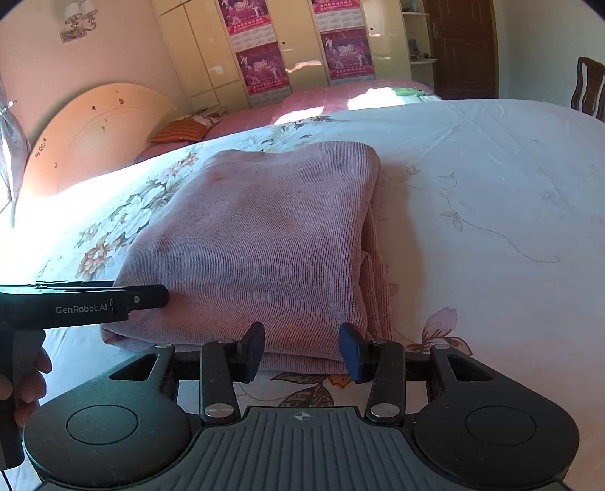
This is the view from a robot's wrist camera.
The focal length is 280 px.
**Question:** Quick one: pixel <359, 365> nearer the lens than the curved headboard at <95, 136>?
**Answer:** yep

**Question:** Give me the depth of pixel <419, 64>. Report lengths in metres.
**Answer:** Approximately 2.092 metres.

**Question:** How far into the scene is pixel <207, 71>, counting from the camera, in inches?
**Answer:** The depth is 82.8 inches.

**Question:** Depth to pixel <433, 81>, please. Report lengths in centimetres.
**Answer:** It's 232.7 centimetres away.

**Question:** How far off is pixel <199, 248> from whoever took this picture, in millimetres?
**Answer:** Roughly 195 millimetres from the viewpoint.

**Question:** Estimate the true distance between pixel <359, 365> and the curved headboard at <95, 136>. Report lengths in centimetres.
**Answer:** My estimate is 192.1 centimetres.

